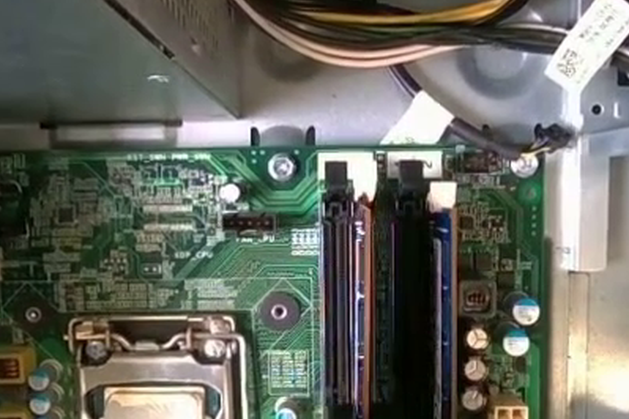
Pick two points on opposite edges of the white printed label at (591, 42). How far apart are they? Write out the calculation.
Actual span ≈ 1.2 cm
Edges: (573, 28), (609, 57)
Span in pixels = √((609 − 573)² + (57 − 28)²) = 46 px
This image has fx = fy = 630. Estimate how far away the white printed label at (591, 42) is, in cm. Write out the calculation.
Depth = focal length × actual span ÷ span in pixels = 630 × 1.2 ÷ 46 = 16.4 cm
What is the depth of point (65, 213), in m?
0.186
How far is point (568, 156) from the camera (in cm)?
19.2
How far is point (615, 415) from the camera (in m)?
0.210
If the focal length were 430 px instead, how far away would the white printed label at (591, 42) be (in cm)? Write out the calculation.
Depth = focal length × actual span ÷ span in pixels = 430 × 1.2 ÷ 46 = 11.2 cm
